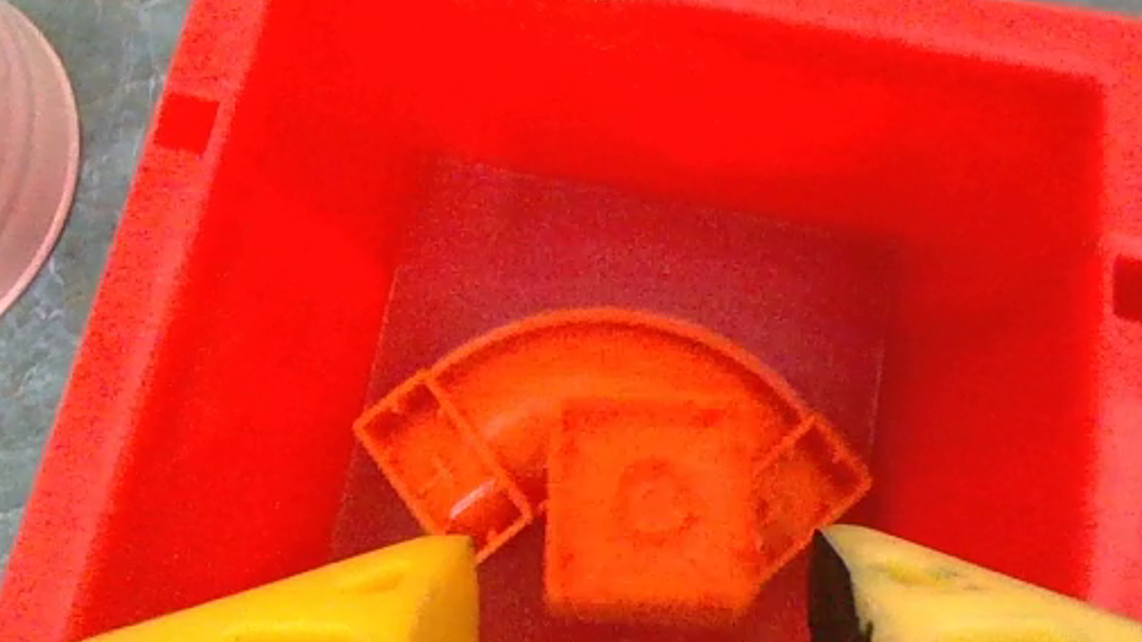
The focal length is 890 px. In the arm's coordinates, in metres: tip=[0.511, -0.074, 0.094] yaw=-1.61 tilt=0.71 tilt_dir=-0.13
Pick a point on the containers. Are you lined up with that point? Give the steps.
Containers: pixel (229, 204)
Spot straight below the gripper: (619, 552)
Offset right in the image ≈ -0.049 m
Offset up in the image ≈ 0.043 m
Image right, in the arm's axes = (cos(yaw), sin(yaw)) = (cos(-1.61), sin(-1.61)) = (-0.039, -0.999)
Image up, in the arm's axes = (-sin(yaw), cos(yaw)) = (0.999, -0.039)
Move = offset right × image right + offset up × image up = -0.049 × (-0.039, -0.999) + 0.043 × (0.999, -0.039) = (0.045, 0.047) m
New position = tip + move = (0.511, -0.074) + (0.045, 0.047) = (0.556, -0.027) m
Length of the move = √(0.045² + 0.047²) = 0.065 m
Lined up (within 0.02 m)? 0.065 ≥ 0.02, so no
